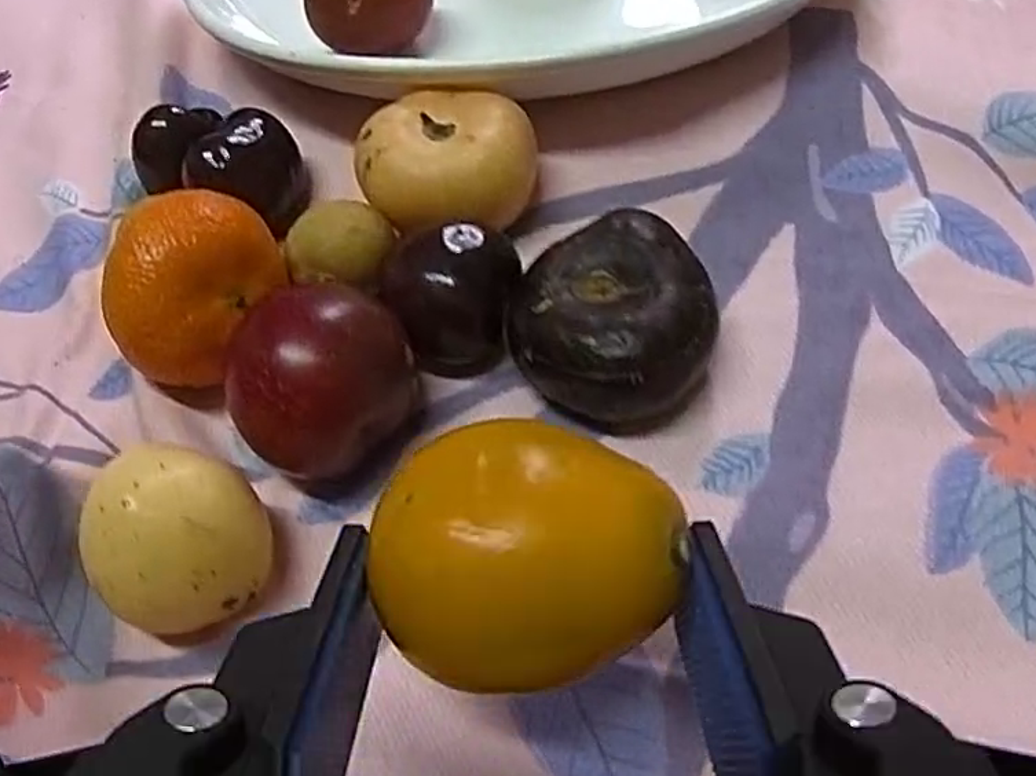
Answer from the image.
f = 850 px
1. the orange tomato located at (x=526, y=553) how wide
Report lengths in cm. Round it. Write numbers in words.
Four centimetres.
2. I'd like the distance from the camera to the orange tomato located at (x=526, y=553). Report lengths in cm. Round it. Write numbers in words.
Ten centimetres.
